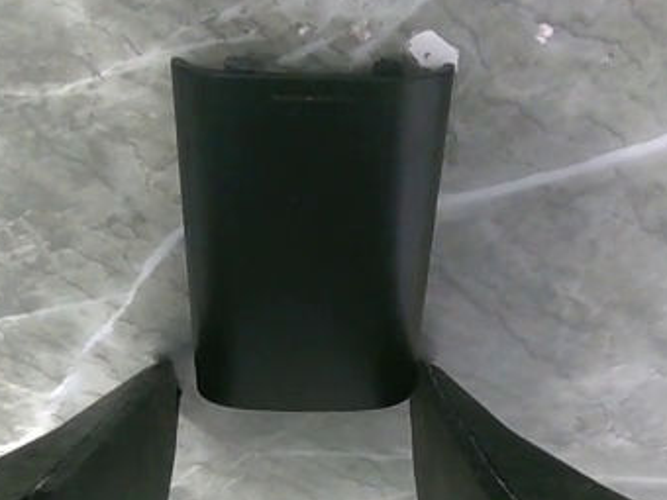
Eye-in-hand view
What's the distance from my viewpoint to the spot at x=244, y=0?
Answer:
~10.5 cm
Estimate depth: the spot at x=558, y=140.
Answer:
~11.8 cm
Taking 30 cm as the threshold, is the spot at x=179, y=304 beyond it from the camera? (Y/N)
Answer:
N
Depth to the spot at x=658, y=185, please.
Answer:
~12.4 cm
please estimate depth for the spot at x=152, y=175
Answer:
~12.1 cm
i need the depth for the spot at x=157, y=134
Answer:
~11.7 cm
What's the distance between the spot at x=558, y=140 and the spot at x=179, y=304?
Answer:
~7.0 cm
